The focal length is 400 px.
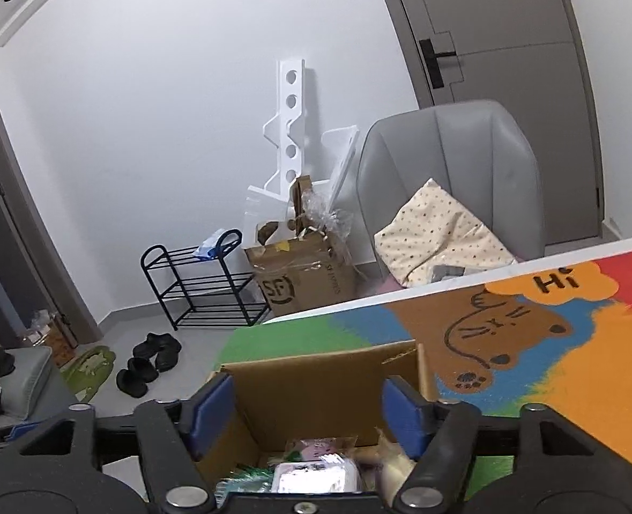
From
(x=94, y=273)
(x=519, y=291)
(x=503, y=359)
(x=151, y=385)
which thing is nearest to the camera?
(x=503, y=359)

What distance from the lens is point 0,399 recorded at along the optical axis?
1.137 m

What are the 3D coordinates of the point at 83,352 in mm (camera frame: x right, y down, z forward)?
(-1614, 639, 2401)

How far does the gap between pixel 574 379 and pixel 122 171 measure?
2.399 m

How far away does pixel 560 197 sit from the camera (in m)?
1.738

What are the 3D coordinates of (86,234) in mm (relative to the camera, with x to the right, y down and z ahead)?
(-1558, -178, 2412)

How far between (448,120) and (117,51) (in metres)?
1.858

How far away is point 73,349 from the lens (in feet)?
8.176

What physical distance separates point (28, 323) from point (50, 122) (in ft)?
5.290

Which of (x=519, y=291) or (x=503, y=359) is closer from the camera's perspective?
(x=503, y=359)

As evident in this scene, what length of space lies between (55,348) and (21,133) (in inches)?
59.48

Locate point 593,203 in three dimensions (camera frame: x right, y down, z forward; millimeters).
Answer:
(1429, -303, 1698)

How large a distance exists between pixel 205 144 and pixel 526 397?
1990mm

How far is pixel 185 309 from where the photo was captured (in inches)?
95.13

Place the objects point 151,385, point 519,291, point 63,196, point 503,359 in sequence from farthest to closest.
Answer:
1. point 63,196
2. point 151,385
3. point 519,291
4. point 503,359

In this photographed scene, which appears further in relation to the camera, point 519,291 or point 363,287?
point 363,287

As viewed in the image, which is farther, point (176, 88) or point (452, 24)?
point (176, 88)

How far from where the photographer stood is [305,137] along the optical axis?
6.017 ft

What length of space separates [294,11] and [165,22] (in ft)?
2.244

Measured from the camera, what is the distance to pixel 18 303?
2522 millimetres

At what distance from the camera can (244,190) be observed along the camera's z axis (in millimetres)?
2059

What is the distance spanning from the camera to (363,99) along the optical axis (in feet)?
5.757

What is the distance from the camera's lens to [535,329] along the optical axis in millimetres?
363
